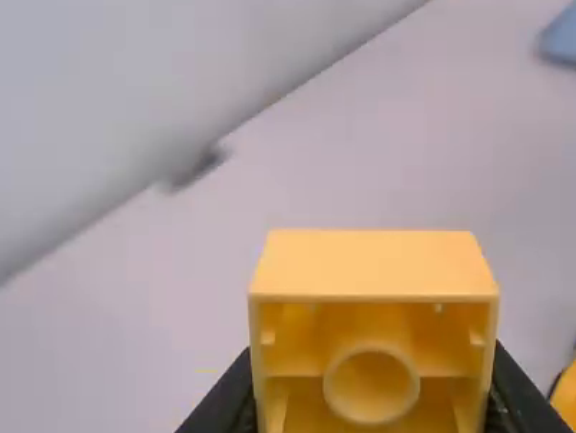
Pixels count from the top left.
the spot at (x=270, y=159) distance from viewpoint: 54.5 cm
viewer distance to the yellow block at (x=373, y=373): 8.0 cm
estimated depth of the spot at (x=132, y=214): 52.2 cm
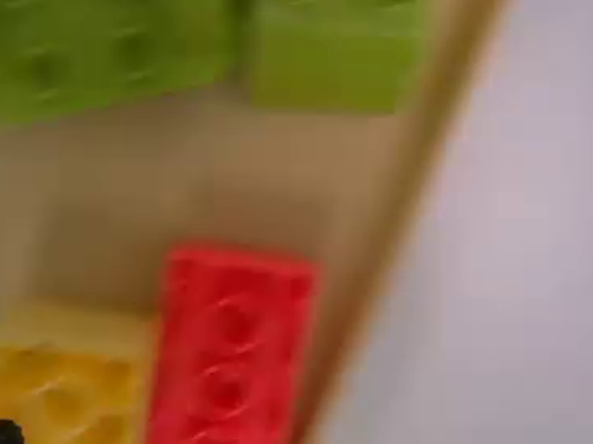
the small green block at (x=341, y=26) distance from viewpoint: 11.9 cm
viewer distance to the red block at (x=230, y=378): 15.0 cm
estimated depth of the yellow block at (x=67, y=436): 13.7 cm
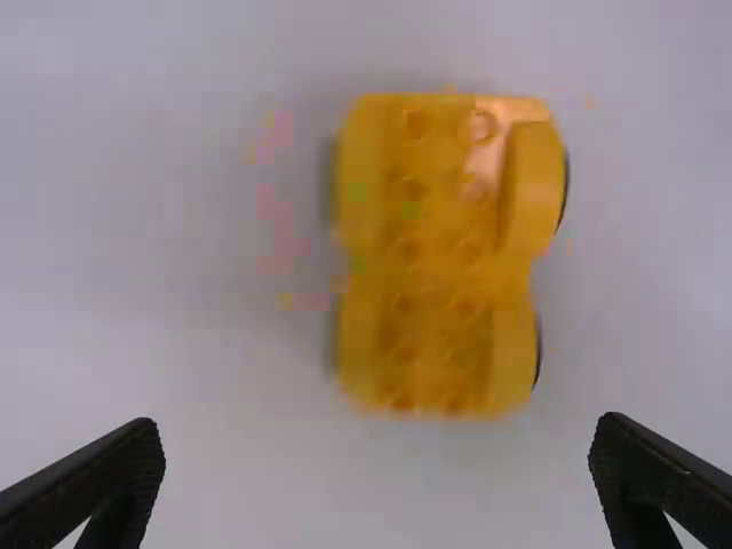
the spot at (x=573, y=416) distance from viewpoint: 15.7 cm
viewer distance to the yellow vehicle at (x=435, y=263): 11.7 cm
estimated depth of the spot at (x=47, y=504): 6.3 cm
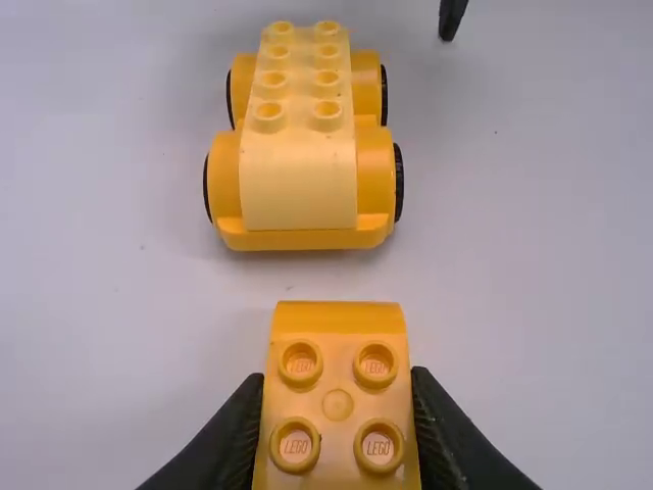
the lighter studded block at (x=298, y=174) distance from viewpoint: 10.9 cm
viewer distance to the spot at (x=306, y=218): 11.4 cm
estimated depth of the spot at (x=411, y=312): 12.3 cm
